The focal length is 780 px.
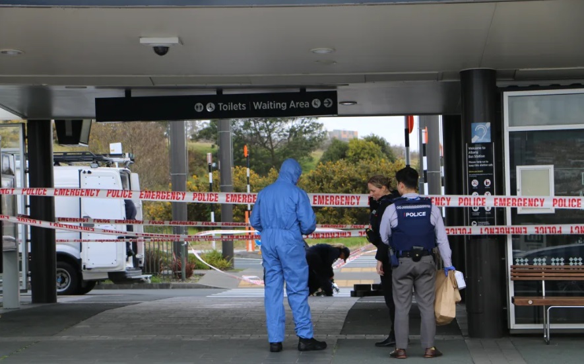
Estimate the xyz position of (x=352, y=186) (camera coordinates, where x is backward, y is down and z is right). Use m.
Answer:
(-43.00, 0.25, 3.30)

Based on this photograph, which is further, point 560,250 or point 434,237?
point 560,250

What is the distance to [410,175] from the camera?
702cm

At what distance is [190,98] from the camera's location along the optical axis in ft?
33.9

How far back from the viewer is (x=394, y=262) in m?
6.93

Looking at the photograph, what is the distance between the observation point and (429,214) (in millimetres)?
6879

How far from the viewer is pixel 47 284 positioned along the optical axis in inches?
474

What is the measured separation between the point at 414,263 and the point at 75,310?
18.8ft

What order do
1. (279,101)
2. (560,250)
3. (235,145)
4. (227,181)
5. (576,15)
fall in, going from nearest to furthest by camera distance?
(576,15), (560,250), (279,101), (227,181), (235,145)

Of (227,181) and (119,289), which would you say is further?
(227,181)

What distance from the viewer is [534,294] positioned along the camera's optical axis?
8.28 meters

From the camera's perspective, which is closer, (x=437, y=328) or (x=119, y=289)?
(x=437, y=328)

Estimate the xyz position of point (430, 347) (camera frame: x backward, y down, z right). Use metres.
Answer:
(-7.06, 1.49, 1.25)

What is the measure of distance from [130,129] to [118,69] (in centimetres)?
3331

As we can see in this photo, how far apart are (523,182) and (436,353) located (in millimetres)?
2258

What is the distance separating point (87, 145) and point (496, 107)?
25.3 ft

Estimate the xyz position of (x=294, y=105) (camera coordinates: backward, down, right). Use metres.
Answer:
(-10.27, -1.00, 0.03)

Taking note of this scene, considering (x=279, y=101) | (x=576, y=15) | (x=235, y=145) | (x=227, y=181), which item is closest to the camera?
(x=576, y=15)

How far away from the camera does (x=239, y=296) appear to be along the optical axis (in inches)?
650

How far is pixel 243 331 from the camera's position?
8.77 m

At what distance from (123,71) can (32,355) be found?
331 cm

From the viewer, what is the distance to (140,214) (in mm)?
17625

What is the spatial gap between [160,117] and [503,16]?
206 inches
